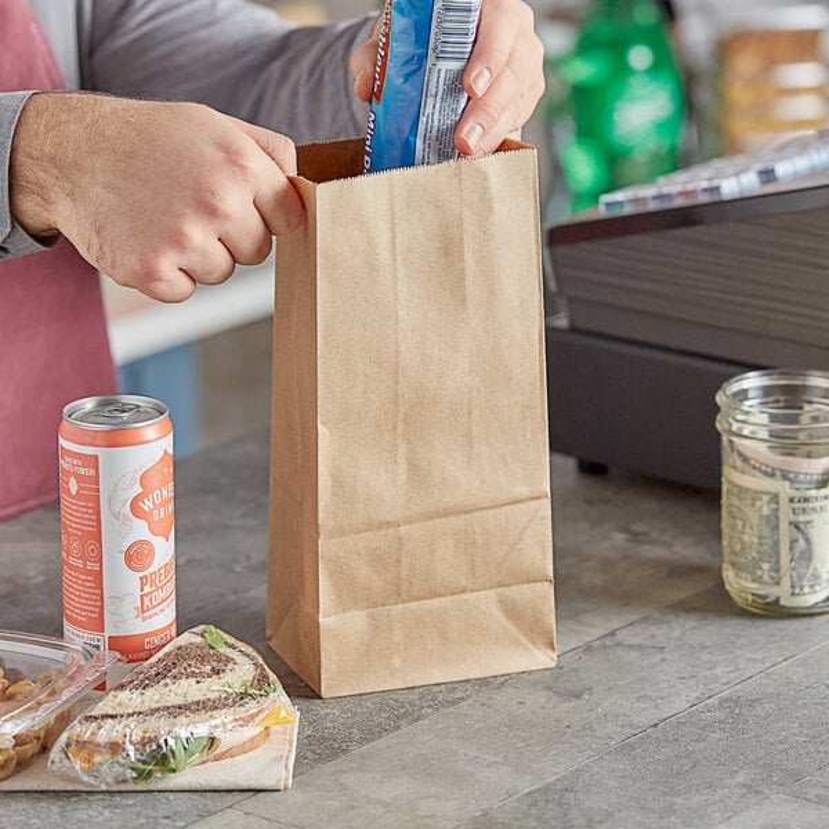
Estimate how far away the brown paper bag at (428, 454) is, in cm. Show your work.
Edges: (355, 140), (355, 695)
True span: about 26.5 cm
Apparent span = 695 - 140 = 555 px
Focal length: about 3260 px
Depth = focal length * true span / apparent span = 3260 * 26.5 / 555 = 155.7 cm
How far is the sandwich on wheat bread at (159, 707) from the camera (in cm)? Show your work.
Edges: (52, 747), (295, 749)
True span: about 11.1 cm
Apparent span = sqrt((295 - 52)^2 + (749 - 747)^2) = 243 px
Depth = focal length * true span / apparent span = 3260 * 11.1 / 243 = 148.9 cm
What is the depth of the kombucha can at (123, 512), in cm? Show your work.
Edges: (115, 394), (122, 662)
True span: about 12.6 cm
Apparent span = sqrt((122 - 115)^2 + (662 - 394)^2) = 268 px
Depth = focal length * true span / apparent span = 3260 * 12.6 / 268 = 153.3 cm
